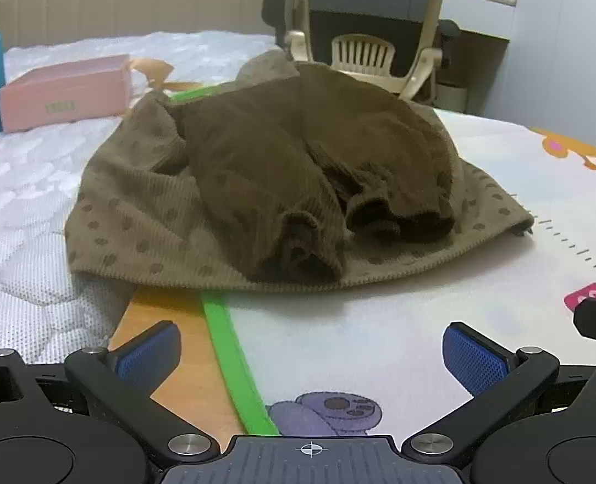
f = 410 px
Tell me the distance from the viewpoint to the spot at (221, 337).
21.0 centimetres.
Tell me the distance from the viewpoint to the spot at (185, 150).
33.2 centimetres.
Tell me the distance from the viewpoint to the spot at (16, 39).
146.6 centimetres.
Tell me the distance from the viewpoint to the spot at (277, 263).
23.0 centimetres.
